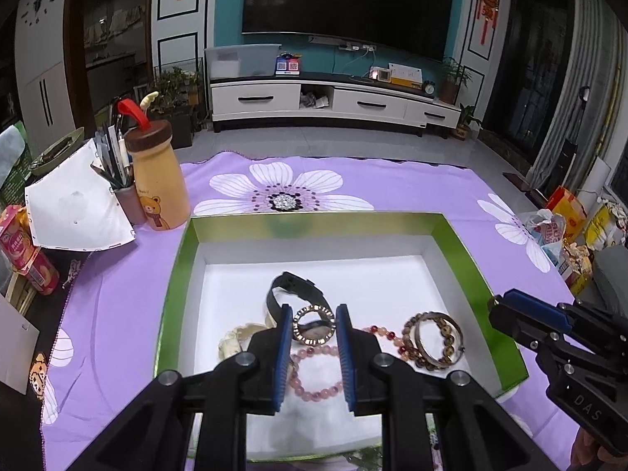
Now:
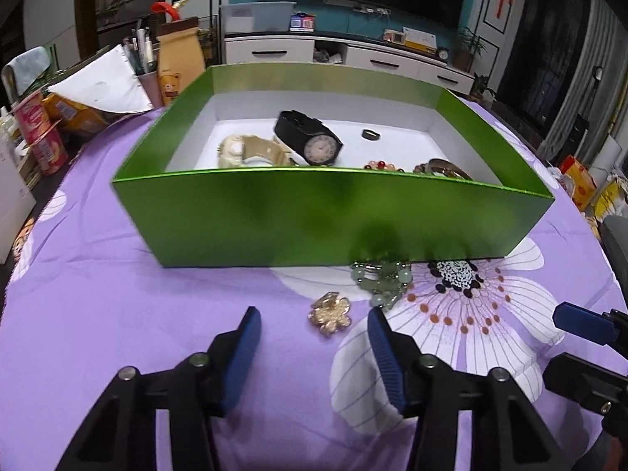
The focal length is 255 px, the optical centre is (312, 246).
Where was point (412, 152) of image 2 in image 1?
[404, 295]
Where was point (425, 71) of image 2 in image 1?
[412, 109]
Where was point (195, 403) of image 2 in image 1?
on the gripper
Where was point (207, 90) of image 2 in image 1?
[191, 250]
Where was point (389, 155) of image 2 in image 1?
[382, 311]
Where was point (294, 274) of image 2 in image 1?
hidden
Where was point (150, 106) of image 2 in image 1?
[133, 235]
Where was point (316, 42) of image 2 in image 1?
[302, 86]
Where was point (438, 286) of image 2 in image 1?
hidden
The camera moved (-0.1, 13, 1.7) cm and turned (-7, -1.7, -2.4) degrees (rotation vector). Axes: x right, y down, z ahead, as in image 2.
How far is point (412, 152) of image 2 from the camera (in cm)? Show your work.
Same point in image 1: (404, 295)
Lens distortion: too large to triangulate
Depth by eye ≈ 25.3 cm
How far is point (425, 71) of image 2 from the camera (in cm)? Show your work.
Same point in image 1: (412, 109)
Lens distortion: too large to triangulate
Depth by eye ≈ 151.0 cm
